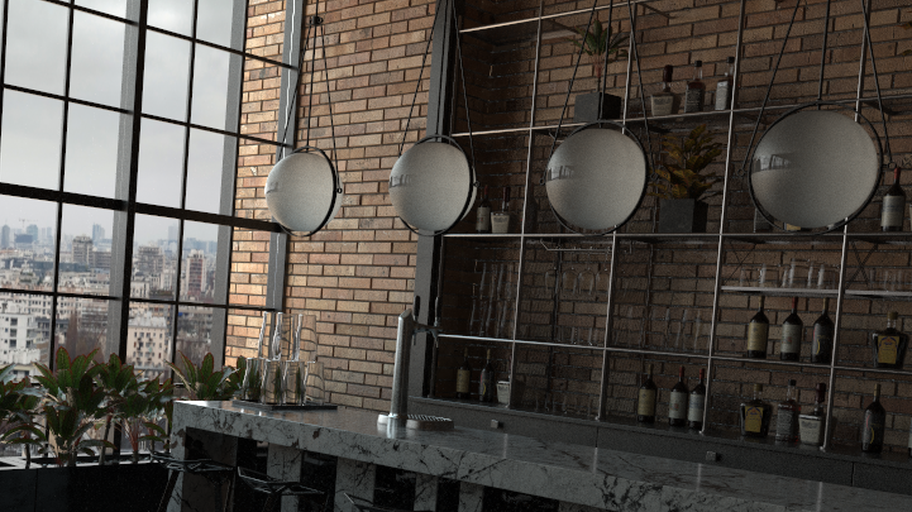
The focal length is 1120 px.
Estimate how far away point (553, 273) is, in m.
5.911
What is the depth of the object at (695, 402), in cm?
545.4
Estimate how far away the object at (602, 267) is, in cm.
573.3
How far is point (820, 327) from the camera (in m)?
4.985
